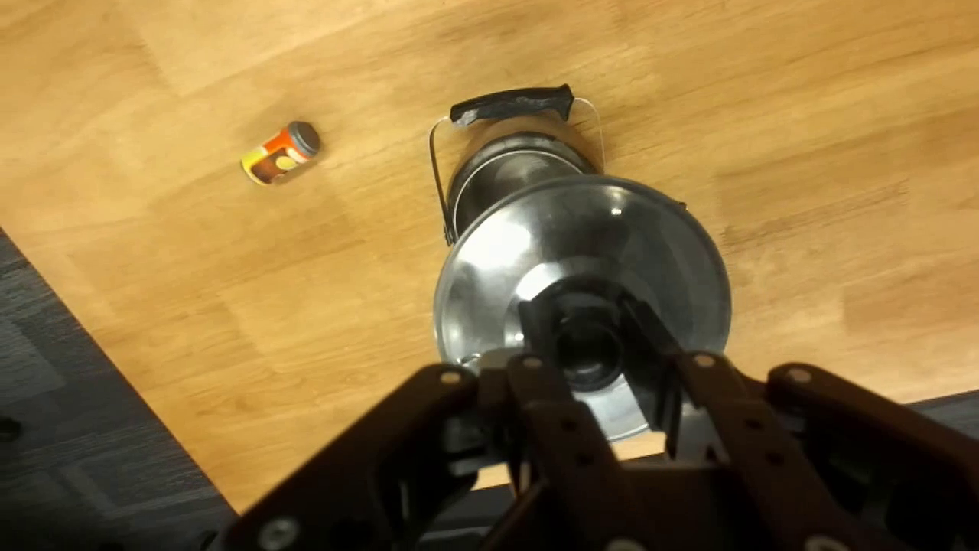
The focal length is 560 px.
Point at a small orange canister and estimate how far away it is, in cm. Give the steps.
Pixel: (281, 157)
Endpoints: (248, 176), (316, 131)
Apparent size = sqrt((316 - 248)^2 + (176 - 131)^2) = 82 px
Actual size: about 6.0 cm
Depth = focal length * actual size / apparent size = 560 * 6.0 / 82 = 41.0 cm
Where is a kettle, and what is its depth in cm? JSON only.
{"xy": [490, 180], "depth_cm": 35.5}
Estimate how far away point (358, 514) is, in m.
0.083
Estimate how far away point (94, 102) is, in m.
0.429
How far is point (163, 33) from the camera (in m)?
0.400
